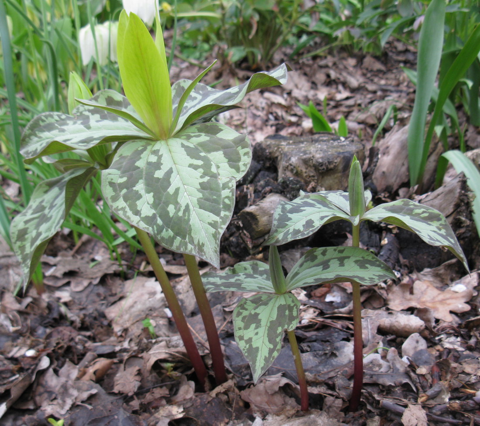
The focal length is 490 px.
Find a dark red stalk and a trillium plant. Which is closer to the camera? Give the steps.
Dark red stalk: pixel (356, 334), depth ≈ 41.3 cm
Trillium plant: pixel (145, 166), depth ≈ 36.5 cm
Depths: 36.5 < 41.3
Answer: trillium plant
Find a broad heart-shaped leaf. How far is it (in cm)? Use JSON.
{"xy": [179, 186], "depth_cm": 35.3}
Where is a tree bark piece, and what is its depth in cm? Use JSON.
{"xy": [260, 216], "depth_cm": 59.5}
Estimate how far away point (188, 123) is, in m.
0.39
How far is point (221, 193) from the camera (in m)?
0.35
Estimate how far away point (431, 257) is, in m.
0.62
